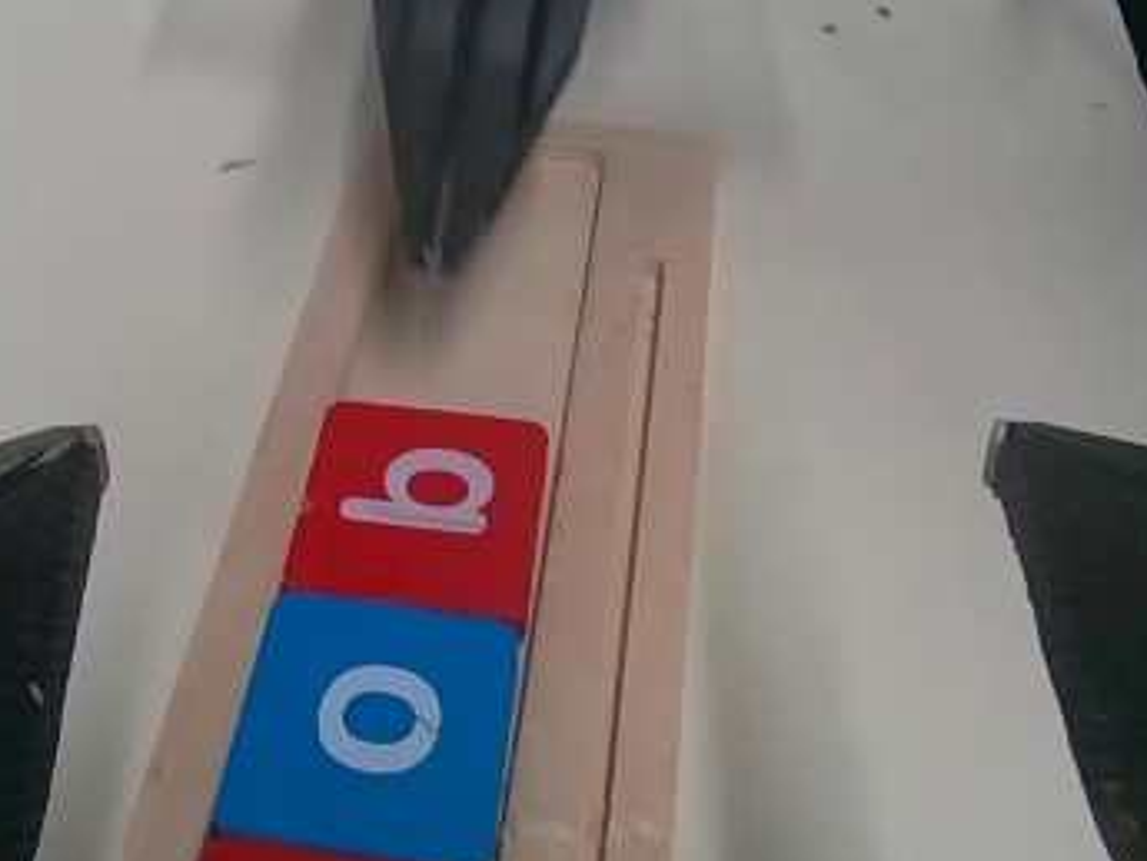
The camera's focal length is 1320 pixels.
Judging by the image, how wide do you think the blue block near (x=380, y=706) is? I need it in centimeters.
3 cm.

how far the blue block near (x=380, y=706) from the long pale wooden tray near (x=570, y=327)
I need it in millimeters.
74 mm.

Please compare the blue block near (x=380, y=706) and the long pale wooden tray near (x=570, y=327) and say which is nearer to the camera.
The blue block.

